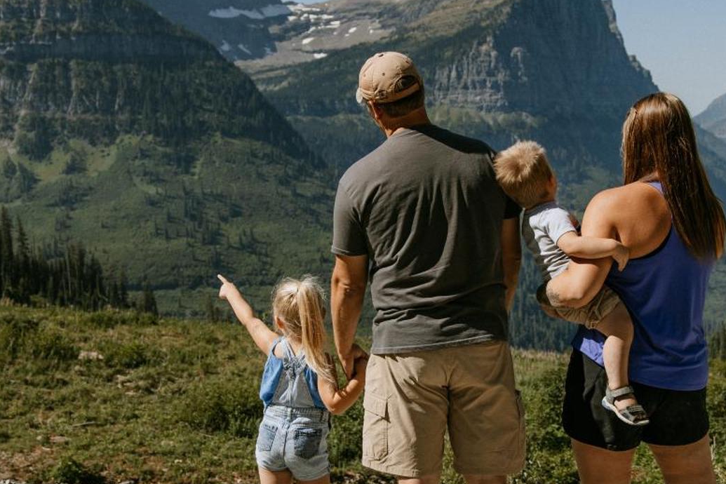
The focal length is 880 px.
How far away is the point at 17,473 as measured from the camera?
11342mm

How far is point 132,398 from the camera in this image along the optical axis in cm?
1511

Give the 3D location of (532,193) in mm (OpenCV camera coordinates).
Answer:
(1063, -299, 5437)

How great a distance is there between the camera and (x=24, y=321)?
19.1 metres

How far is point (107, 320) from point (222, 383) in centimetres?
669

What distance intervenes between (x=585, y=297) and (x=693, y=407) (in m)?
1.05

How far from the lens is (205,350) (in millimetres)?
19037

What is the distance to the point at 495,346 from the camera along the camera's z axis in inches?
215

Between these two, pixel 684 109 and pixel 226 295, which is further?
pixel 226 295

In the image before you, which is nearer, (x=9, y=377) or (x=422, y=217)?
(x=422, y=217)

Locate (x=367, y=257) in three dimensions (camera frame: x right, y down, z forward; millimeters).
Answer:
(35, 99, 5722)

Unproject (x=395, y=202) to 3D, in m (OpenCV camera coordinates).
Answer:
(0.21, -0.24, 5.47)

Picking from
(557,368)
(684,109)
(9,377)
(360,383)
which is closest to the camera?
(684,109)

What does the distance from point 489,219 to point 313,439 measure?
7.47 feet

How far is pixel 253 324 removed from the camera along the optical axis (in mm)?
6765

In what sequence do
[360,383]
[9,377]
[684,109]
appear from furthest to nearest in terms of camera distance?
[9,377], [360,383], [684,109]

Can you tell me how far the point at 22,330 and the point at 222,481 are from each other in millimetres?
8251

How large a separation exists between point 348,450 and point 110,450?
327 centimetres

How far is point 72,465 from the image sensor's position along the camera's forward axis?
10983 mm

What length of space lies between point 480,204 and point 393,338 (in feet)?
3.25

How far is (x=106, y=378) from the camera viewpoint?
52.6 ft

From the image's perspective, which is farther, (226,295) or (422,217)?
(226,295)

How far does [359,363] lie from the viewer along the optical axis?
20.8ft
